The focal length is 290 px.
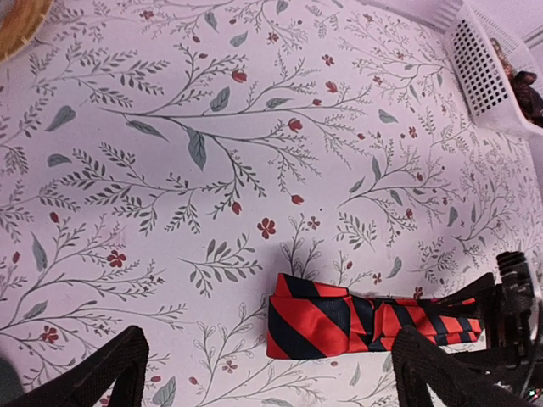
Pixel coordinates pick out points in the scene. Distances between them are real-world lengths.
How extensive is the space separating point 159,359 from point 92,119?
20.8 cm

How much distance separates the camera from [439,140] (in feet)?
1.169

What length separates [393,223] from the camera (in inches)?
11.66

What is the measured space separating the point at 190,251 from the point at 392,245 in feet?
0.679

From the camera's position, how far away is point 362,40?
34.4cm

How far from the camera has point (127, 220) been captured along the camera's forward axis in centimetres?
21.0

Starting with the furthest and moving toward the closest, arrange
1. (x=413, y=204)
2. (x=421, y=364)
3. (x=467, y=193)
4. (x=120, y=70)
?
(x=467, y=193), (x=413, y=204), (x=120, y=70), (x=421, y=364)

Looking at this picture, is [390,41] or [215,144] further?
[390,41]

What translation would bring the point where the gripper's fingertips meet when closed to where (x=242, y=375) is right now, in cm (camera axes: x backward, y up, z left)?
(-12.1, -9.8, 2.3)

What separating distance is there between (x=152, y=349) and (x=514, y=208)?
24.10 inches

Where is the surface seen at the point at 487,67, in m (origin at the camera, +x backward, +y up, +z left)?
(-0.332, 0.208, -0.342)

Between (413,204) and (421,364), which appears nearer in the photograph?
(421,364)

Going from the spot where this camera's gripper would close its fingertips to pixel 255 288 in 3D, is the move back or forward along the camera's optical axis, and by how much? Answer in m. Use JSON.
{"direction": "forward", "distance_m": 0.141}

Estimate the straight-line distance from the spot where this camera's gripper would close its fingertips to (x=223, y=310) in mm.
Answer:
139

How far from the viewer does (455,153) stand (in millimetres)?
365

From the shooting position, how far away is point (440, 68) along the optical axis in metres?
0.404

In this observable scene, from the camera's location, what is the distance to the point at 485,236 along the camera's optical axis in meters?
0.361

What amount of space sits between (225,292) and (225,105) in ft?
0.542

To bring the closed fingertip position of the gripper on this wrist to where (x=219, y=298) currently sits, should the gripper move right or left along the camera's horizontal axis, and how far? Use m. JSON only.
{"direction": "left", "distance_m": 0.041}

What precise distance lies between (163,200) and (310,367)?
19.9 cm

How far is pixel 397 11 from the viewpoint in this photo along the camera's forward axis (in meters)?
0.398

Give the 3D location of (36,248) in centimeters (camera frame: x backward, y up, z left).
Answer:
(-17.9, -4.0, 18.8)

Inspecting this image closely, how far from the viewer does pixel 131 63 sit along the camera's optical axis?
0.766 feet

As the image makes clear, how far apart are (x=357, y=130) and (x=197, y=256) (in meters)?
0.213

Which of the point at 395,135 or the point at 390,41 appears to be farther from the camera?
the point at 390,41

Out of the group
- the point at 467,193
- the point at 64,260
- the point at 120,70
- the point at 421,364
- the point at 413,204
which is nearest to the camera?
the point at 421,364

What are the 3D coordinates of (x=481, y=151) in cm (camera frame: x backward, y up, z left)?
(-39.9, 8.2, -36.2)
